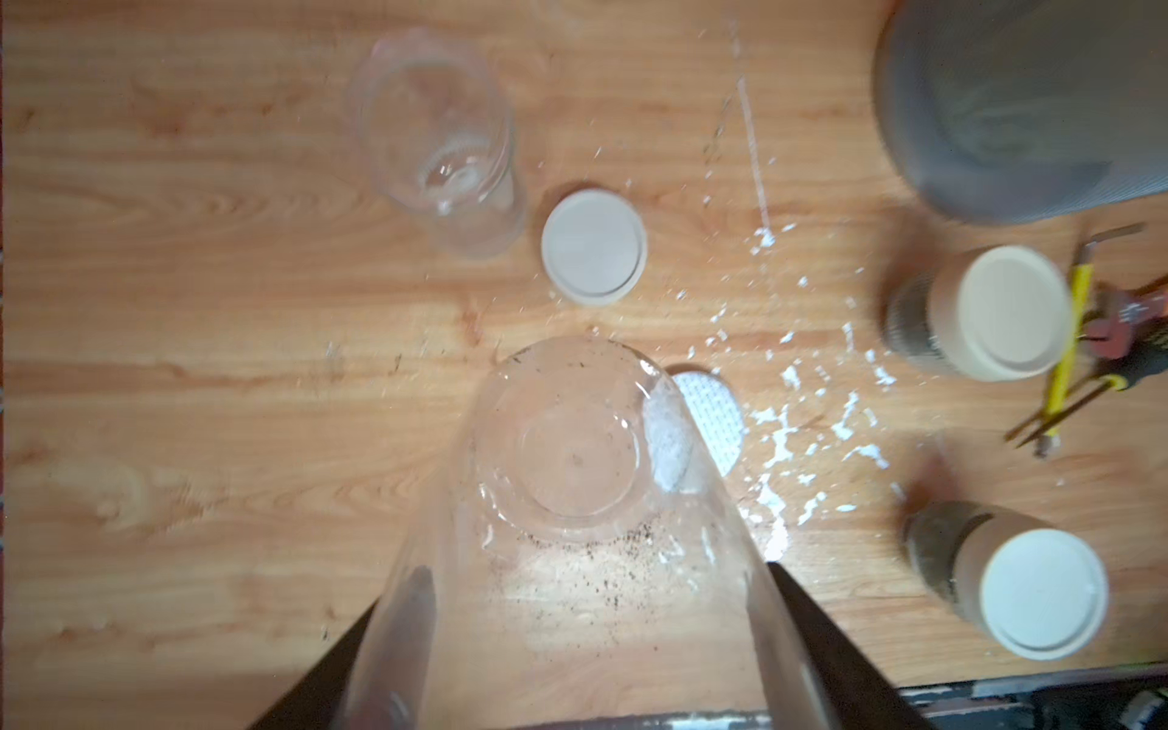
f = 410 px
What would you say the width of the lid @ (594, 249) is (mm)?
78
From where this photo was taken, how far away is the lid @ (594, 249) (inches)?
12.0
